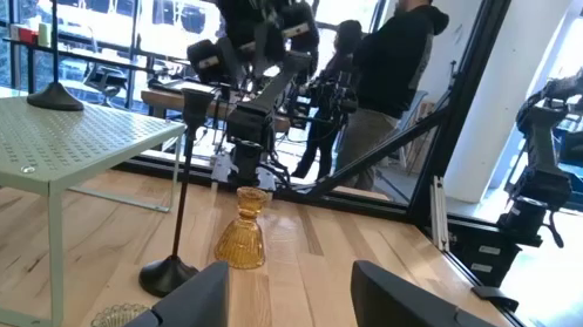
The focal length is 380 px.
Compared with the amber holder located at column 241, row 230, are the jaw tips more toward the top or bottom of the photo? bottom
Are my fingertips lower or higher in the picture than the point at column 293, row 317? higher
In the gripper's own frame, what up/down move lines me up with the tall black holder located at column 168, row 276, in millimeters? 154 millimeters down
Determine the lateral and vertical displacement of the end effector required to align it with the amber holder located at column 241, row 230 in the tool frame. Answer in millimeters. 35 millimeters left and 140 millimeters down
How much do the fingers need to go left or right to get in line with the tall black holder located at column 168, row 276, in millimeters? 112 millimeters left
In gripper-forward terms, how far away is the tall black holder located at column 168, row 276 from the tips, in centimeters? 28.1 centimeters
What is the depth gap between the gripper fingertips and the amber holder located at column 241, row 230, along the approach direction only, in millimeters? 382 millimeters
